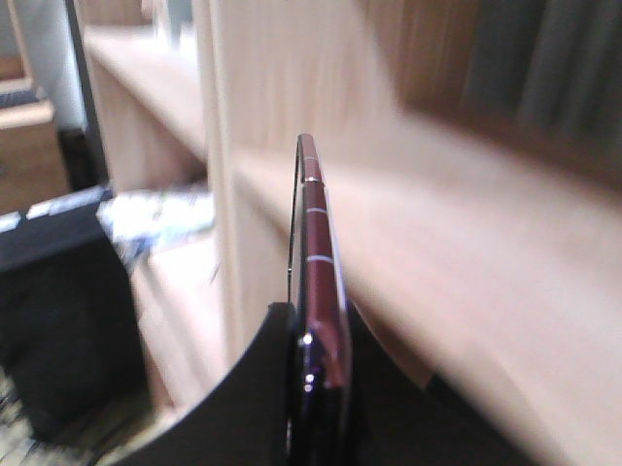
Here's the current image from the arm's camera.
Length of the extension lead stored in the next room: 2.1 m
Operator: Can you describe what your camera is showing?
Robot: A thin, glossy dark red object stands upright in the centre, in front of blurry pale wooden shelving, with a black boxy object on the left.
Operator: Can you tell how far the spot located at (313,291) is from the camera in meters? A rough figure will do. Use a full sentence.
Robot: From where the picture was taken, the spot located at (313,291) is about 0.09 metres away.
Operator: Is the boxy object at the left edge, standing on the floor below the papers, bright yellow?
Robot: No, it's black.
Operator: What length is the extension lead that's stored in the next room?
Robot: The extension lead is 2.1 m long.
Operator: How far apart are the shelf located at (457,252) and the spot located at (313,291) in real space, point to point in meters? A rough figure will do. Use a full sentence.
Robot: Measured in 3D, the distance from the shelf located at (457,252) to the spot located at (313,291) is 0.23 metres.
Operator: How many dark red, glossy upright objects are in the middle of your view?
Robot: One
